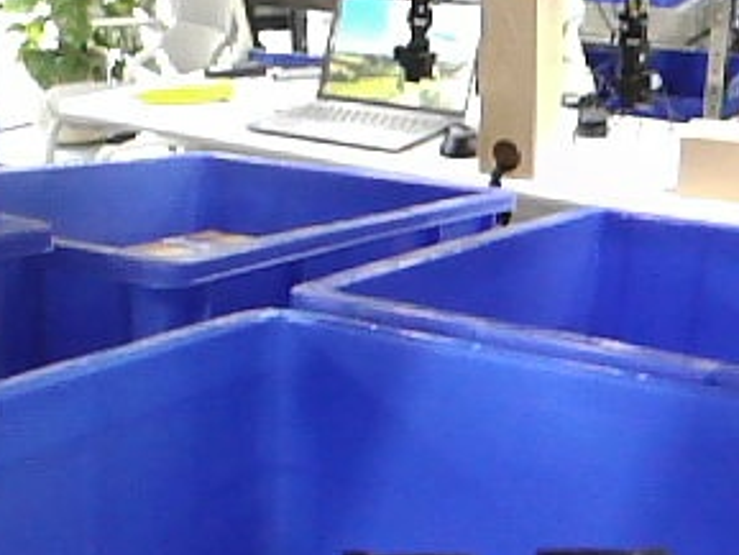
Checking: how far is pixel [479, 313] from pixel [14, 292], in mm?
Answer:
Somewhere around 295 millimeters.
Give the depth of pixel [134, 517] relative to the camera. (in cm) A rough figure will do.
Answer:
Pixel [134, 517] sits about 54 centimeters away.
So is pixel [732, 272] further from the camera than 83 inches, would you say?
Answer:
no
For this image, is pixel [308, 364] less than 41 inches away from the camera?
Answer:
yes
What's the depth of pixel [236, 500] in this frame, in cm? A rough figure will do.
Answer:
Roughly 61 centimeters from the viewpoint.
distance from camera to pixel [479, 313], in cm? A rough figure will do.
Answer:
Estimated at 84 centimeters.
